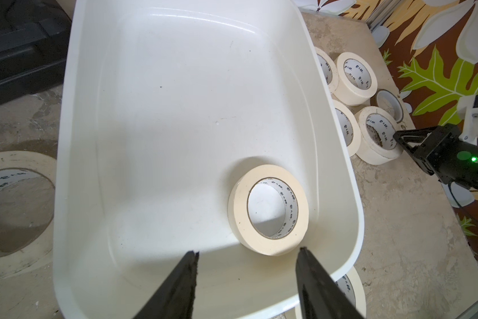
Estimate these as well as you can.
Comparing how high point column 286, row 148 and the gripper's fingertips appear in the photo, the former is higher.
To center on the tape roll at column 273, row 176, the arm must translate right.
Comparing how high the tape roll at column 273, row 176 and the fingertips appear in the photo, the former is higher.
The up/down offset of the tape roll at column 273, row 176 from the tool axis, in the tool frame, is 0.070 meters down.
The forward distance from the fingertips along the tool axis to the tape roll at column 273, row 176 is 0.180 meters.
